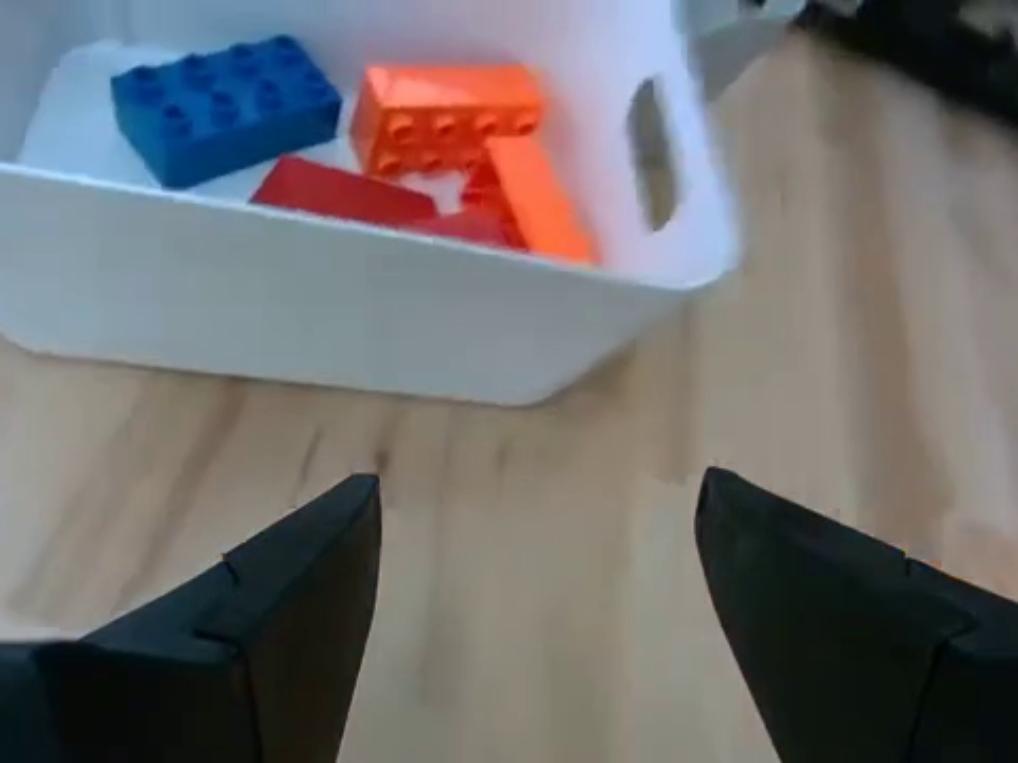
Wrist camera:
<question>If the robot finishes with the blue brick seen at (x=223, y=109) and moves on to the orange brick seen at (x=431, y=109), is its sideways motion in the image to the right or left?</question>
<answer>right</answer>
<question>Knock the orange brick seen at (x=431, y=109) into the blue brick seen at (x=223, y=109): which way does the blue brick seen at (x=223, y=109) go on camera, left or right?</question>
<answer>left</answer>
